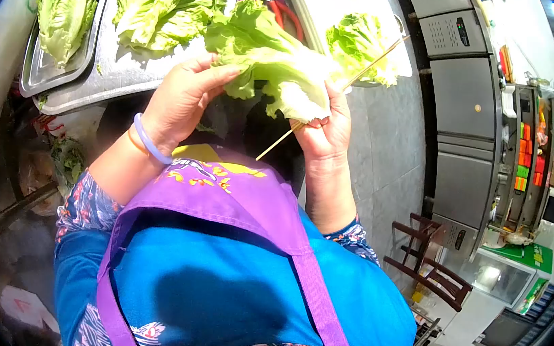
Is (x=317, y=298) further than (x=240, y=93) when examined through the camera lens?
No

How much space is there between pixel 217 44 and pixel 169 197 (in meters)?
0.175

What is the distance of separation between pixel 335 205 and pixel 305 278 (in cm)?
15.5

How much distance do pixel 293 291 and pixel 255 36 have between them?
10.67 inches

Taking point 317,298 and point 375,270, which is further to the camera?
point 375,270

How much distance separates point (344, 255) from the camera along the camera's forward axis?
0.220 m

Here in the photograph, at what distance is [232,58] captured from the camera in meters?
0.202

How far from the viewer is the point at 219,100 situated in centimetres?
84.6

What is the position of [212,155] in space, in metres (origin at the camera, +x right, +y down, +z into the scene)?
(-0.131, -0.035, 0.407)

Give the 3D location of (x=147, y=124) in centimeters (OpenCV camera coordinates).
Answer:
(-13.6, -5.0, 18.5)

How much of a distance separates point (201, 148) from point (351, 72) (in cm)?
31.8

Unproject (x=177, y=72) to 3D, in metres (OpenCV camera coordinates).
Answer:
(-0.108, -0.108, 0.187)

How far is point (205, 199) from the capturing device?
16.8 centimetres

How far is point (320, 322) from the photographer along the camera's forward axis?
0.143m

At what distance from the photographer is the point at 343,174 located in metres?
0.289

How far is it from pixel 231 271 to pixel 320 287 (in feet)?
0.274

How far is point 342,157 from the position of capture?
0.904 ft

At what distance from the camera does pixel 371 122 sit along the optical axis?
4.081ft

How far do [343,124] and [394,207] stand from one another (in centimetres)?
170.1

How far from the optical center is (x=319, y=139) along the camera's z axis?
26.1 centimetres
